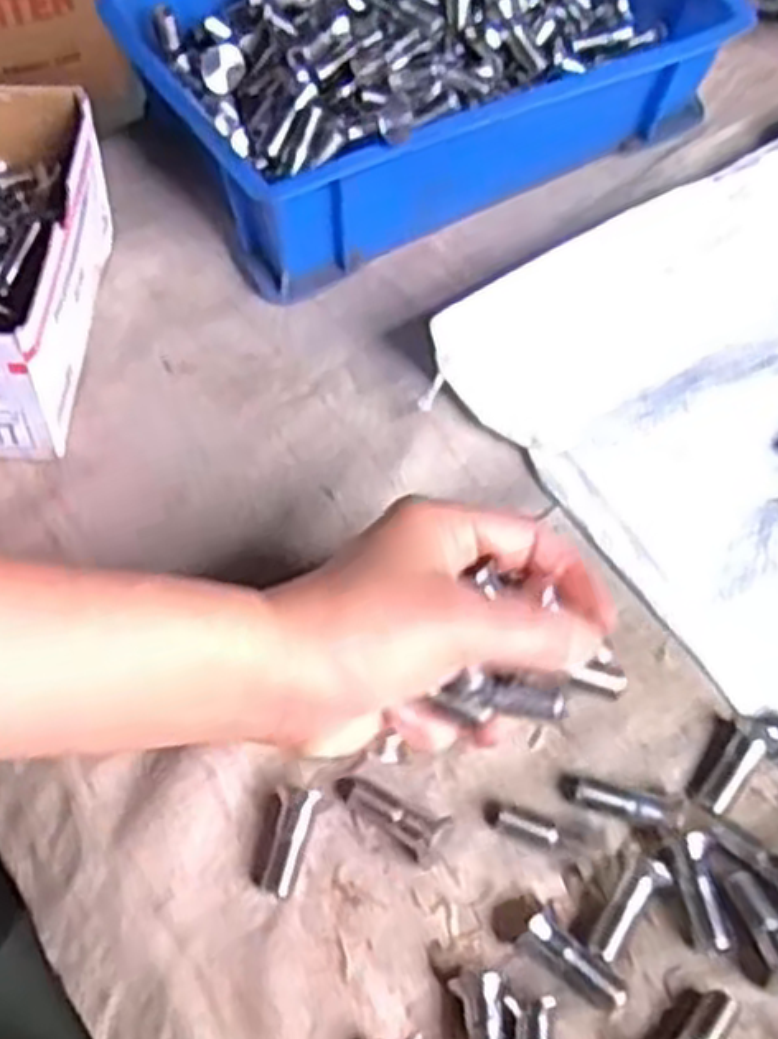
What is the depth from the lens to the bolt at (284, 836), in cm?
40.0
